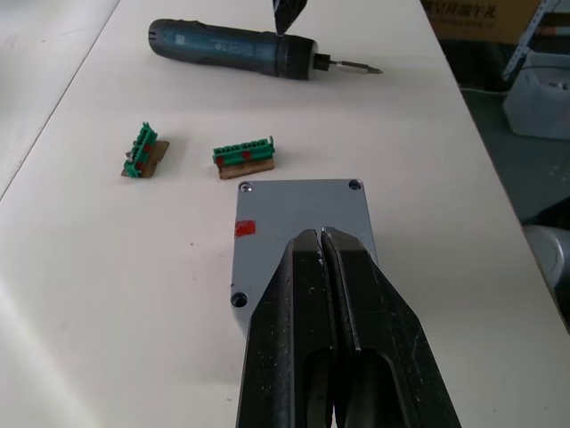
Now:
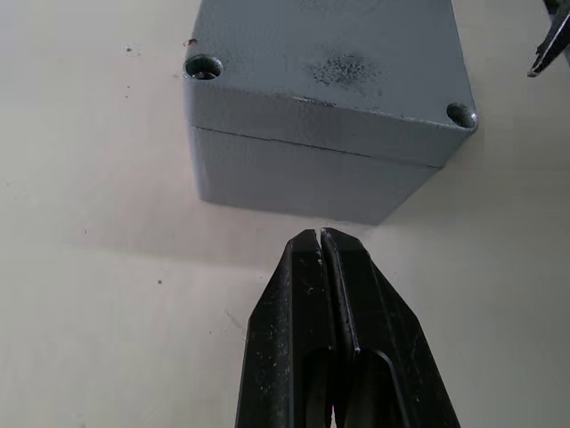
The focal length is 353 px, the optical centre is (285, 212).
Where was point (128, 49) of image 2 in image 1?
[192, 243]
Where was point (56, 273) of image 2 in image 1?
[172, 401]
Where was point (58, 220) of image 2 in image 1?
[169, 367]
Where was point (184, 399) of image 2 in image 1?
out of view
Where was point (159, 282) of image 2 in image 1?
[228, 399]
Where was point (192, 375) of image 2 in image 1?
out of view
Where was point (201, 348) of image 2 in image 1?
out of view
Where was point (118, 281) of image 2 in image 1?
[207, 402]
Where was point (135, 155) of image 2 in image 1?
[206, 317]
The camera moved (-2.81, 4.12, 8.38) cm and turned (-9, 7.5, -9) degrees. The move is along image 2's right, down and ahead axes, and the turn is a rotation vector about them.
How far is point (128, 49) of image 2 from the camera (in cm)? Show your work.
In image 1: (192, 243)
Lens distortion: small
Corrected for the turn = (192, 243) rotated by (9, -7.5, 9) degrees = (141, 168)
Parallax in y = 168 - 49 = 119 px
Pixels from centre = 168 - 212 = -44 px
Depth = (focal length * move down - pixels from centre * move ahead) / parallax = (353 * 4.12 - (-44) * 8.38) / 119 = (1454.36 - (-368.72)) / 119 = 1823.08 / 119 = 15.3 cm
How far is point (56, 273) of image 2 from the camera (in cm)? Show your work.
In image 1: (172, 401)
Lens distortion: small
Corrected for the turn = (172, 401) rotated by (9, -7.5, 9) degrees = (104, 320)
Parallax in x = 104 - 56 = 48 px
Pixels from centre = 104 - 285 = -181 px
Depth = (focal length * move right - pixels from centre * move ahead) / parallax = (353 * (-2.81) - (-181) * 8.38) / 48 = (-991.93 - (-1516.78)) / 48 = 524.85 / 48 = 10.9 cm
